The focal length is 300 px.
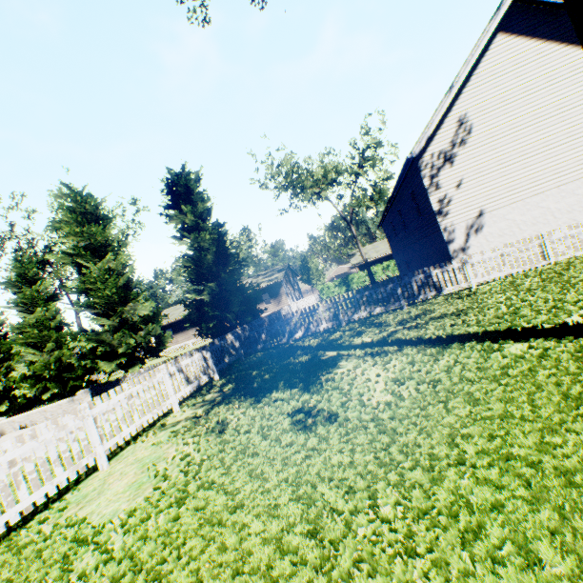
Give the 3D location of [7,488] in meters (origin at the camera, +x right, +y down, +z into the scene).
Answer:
(-4.55, 3.15, 4.90)

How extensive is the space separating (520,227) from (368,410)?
12.2m

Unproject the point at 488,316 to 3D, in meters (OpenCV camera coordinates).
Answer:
(4.77, 0.61, 7.40)

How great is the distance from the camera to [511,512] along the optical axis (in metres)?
2.28

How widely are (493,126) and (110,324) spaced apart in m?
22.4

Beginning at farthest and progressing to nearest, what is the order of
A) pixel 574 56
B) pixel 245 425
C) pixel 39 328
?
1. pixel 39 328
2. pixel 574 56
3. pixel 245 425

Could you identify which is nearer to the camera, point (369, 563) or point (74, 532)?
point (369, 563)

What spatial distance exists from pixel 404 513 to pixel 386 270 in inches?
1451

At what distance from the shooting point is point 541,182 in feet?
40.2

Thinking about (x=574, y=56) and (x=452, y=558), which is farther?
(x=574, y=56)

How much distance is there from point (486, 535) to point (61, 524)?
5.70 meters

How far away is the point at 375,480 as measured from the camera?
3130 mm

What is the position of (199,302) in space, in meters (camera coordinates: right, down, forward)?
(-5.35, 0.63, 17.72)

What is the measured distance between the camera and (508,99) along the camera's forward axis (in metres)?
12.3

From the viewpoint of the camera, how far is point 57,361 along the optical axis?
66.7 ft

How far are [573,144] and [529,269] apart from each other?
5312 mm

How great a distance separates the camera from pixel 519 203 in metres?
12.5

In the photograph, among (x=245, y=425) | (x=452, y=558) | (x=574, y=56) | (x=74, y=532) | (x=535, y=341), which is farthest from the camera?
(x=574, y=56)

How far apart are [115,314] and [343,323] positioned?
13.9 meters

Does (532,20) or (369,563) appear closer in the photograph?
(369,563)

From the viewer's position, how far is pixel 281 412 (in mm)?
5836

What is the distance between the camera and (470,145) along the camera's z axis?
12.7 meters

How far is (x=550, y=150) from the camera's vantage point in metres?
12.1
